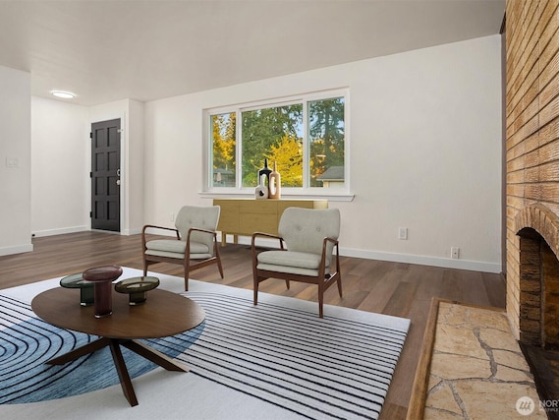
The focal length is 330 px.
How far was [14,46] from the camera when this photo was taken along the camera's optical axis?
404 cm

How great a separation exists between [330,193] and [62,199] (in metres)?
5.51

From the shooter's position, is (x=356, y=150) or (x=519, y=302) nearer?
(x=519, y=302)

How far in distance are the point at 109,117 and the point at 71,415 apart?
6.45 metres

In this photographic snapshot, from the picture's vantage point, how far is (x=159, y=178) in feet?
20.9

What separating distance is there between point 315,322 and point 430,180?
250cm

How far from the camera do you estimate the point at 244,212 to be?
184 inches

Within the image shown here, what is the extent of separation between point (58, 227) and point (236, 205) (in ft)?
14.1

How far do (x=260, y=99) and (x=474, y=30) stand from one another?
2927mm

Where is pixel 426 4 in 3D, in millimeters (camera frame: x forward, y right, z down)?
(2956, 1353, -1882)

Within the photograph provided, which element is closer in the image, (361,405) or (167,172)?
(361,405)

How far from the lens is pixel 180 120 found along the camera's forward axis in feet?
19.9

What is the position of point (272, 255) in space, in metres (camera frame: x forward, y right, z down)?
(2.53, -0.05, 0.35)

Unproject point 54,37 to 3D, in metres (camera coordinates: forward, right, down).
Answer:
(3.80, -2.53, -1.94)

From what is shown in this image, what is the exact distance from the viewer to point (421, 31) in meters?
3.46

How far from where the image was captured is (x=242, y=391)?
1473mm

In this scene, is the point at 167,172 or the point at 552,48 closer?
the point at 552,48

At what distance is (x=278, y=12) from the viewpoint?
3157 millimetres

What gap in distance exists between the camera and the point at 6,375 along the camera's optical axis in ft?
5.34

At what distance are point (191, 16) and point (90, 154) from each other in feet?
16.3

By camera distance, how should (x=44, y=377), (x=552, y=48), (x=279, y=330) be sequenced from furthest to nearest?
(x=279, y=330) > (x=44, y=377) > (x=552, y=48)

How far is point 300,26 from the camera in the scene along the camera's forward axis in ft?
11.2

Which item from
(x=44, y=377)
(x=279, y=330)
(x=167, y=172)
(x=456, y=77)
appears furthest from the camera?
(x=167, y=172)
